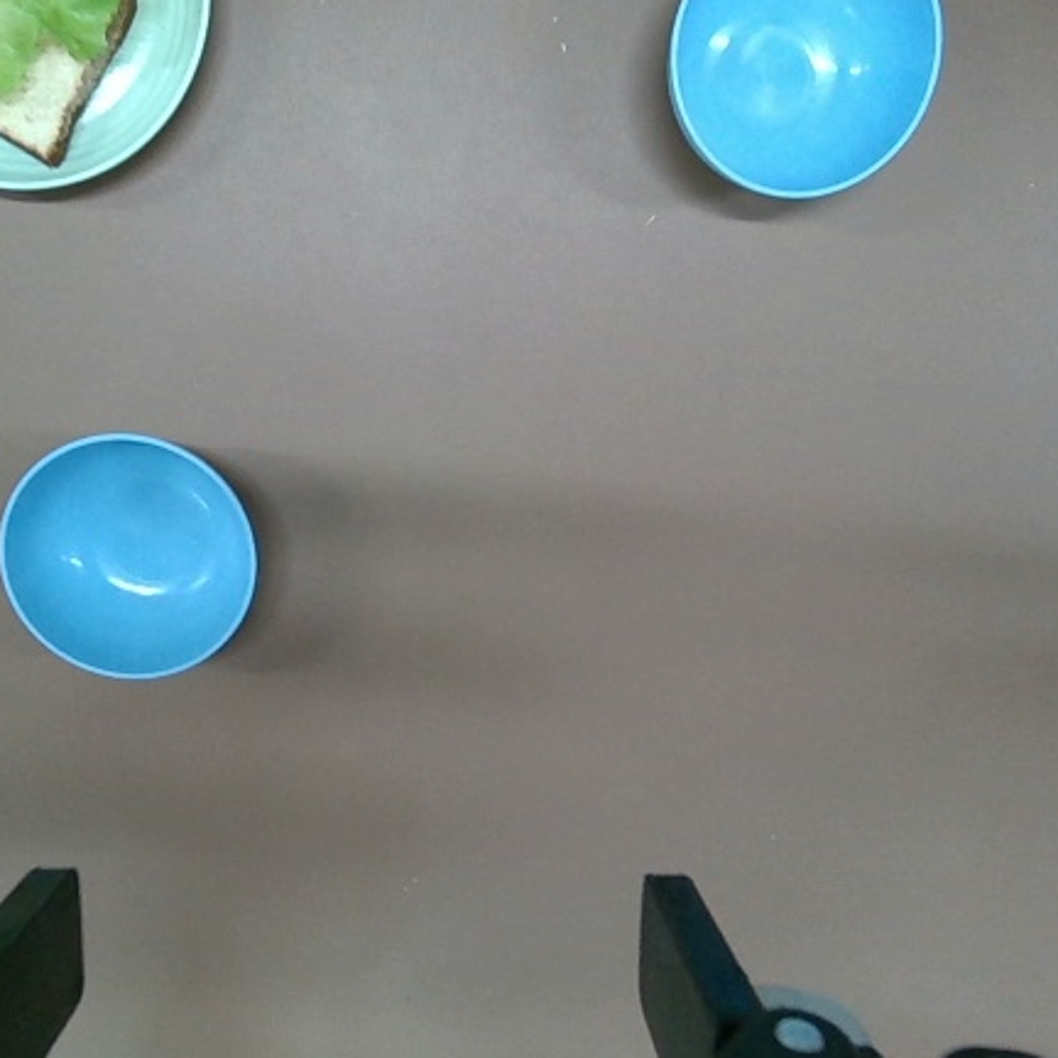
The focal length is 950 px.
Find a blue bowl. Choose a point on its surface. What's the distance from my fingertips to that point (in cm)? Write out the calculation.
Where the fingertips would meet: pixel (366, 893), depth ≈ 16.4 cm
Blue bowl: pixel (806, 35), depth ≈ 49.6 cm
Forward = object depth - fingertip depth = 49.6 - 16.4 = 33.2 cm
Right of the fingertips ≈ 21.1 cm
Down from the fingertips ≈ -32.6 cm
Total distance = √(forward² + right² + down²) = √(33.2² + 21.1² + (-32.6)²) = 51.1 cm
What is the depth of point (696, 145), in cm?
47.3
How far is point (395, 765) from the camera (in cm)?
59.5
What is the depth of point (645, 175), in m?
0.518
